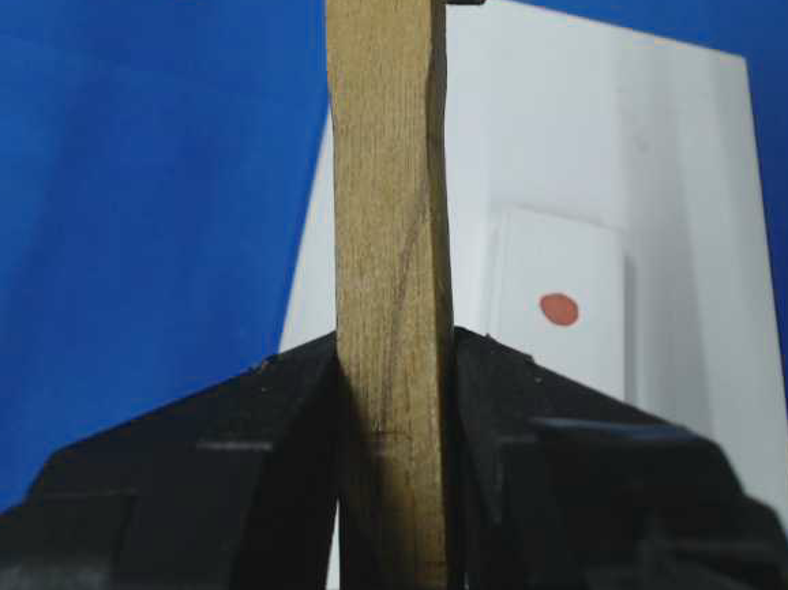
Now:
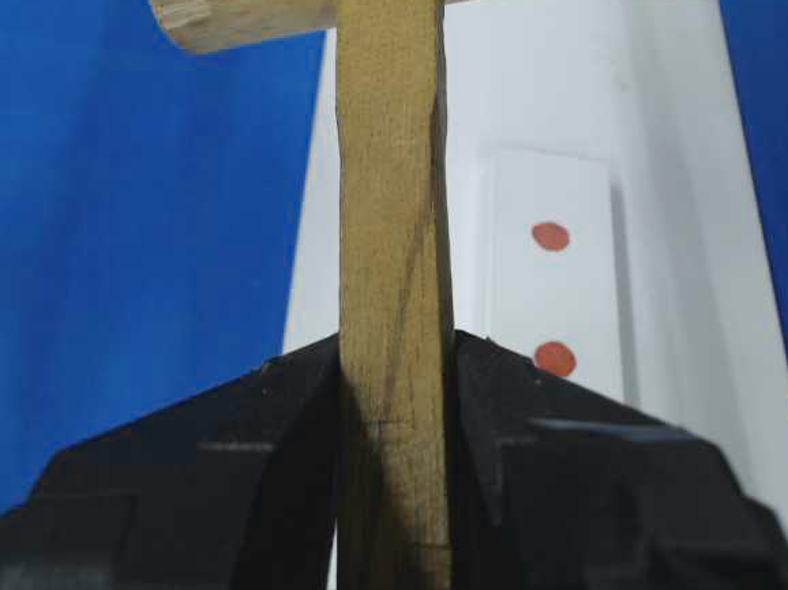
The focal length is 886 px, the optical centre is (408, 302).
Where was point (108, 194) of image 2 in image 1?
[91, 221]
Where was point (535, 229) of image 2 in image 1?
[544, 301]
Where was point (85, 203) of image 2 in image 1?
[65, 230]
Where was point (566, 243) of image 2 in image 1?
[576, 317]
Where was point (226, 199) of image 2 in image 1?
[218, 237]
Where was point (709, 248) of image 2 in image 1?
[718, 330]
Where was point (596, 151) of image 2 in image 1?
[609, 215]
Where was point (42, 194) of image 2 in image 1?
[20, 216]
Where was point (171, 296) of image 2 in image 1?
[151, 341]
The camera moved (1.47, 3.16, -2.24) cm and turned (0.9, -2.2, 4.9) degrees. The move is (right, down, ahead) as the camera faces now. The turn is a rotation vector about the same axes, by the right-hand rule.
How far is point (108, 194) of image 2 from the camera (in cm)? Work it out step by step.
Match in image 1: (91, 221)
Lens distortion: small
Corrected for the turn = (91, 221) rotated by (-0.9, 2.2, -4.9) degrees = (124, 261)
Parallax in y = 261 - 194 = 67 px
Pixels from centre = 261 - 302 = -41 px
Depth = (focal length * move down - pixels from centre * move ahead) / parallax = (886 * 3.16 - (-41) * (-2.24)) / 67 = (2799.76 - 91.84) / 67 = 2707.92 / 67 = 40.4 cm
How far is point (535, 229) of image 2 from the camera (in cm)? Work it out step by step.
Match in image 1: (544, 301)
Lens distortion: small
Corrected for the turn = (544, 301) rotated by (-0.9, 2.2, -4.9) degrees = (579, 302)
Parallax in y = 302 - 229 = 73 px
Pixels from centre = 302 - 302 = 0 px
Depth = (focal length * move down - pixels from centre * move ahead) / parallax = (886 * 3.16 - 0 * (-2.24)) / 73 = (2799.76 - 0) / 73 = 2799.76 / 73 = 38.4 cm
